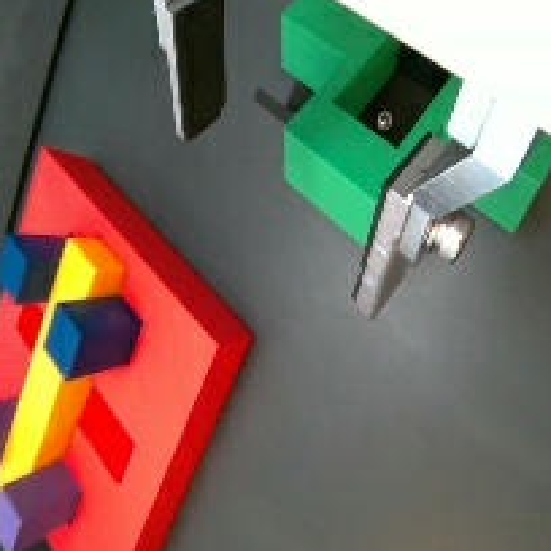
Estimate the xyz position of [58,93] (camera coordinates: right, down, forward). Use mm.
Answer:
(-236, -149, 445)

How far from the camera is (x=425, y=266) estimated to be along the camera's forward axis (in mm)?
283

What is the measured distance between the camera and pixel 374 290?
0.439 feet

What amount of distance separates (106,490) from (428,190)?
1.090ft

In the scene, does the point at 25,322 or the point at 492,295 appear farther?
the point at 25,322

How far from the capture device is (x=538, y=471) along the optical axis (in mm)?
256

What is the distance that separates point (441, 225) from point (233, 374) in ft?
0.814

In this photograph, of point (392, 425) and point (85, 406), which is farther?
point (85, 406)

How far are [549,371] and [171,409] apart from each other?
0.246 m

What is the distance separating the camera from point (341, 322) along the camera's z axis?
0.309 meters

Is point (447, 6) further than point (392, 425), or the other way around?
point (392, 425)

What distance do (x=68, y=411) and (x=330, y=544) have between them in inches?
8.99

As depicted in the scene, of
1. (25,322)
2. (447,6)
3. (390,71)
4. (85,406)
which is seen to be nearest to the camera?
(447,6)

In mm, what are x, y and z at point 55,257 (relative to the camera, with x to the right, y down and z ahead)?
(-174, -10, 323)

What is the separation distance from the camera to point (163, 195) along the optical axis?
381 millimetres

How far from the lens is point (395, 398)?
0.960 ft

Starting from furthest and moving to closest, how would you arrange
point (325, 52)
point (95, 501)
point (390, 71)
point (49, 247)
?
point (95, 501) → point (49, 247) → point (390, 71) → point (325, 52)

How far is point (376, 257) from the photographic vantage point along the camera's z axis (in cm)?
12.6

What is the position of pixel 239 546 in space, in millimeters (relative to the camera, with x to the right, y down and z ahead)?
(-30, 170, 348)

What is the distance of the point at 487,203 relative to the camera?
23.0cm

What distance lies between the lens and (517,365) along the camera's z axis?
26.1 cm

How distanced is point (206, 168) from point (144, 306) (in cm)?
10.3

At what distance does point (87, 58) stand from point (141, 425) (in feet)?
0.946
